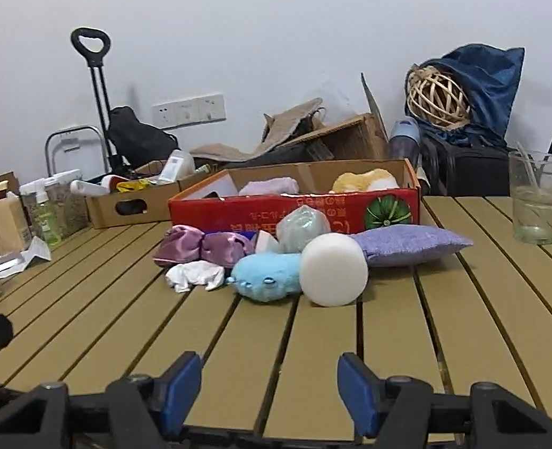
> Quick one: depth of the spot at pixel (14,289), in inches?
19.1 inches.
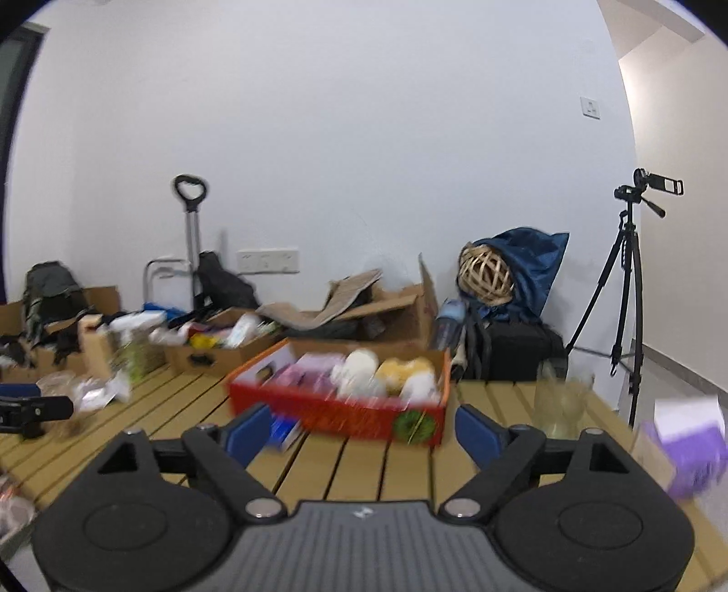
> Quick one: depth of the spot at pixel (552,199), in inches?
41.1 inches.
